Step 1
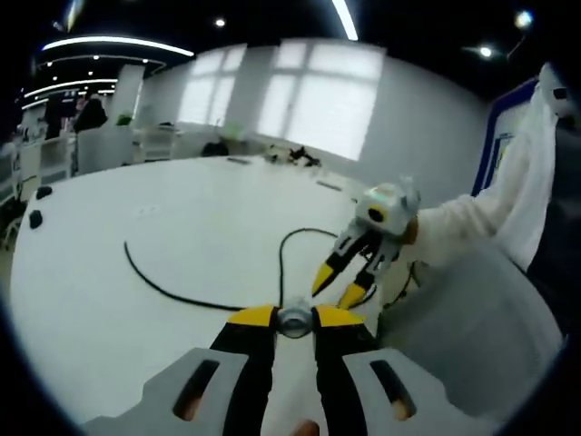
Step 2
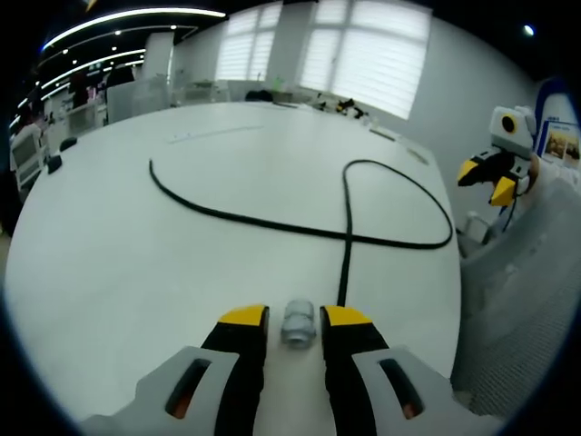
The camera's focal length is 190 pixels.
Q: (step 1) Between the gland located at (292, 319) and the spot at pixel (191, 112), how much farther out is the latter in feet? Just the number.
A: 9.4
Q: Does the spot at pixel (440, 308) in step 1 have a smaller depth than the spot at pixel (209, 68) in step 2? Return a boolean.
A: True
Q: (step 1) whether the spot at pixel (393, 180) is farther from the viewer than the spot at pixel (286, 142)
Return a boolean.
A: False
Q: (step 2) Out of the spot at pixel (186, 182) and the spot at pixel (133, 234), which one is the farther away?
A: spot at pixel (186, 182)
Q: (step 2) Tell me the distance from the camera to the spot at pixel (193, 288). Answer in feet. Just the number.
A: 0.4
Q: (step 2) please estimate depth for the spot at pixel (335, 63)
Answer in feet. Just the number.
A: 6.1
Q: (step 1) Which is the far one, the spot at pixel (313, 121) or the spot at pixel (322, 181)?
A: spot at pixel (313, 121)
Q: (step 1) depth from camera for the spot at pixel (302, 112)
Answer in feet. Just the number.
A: 7.6
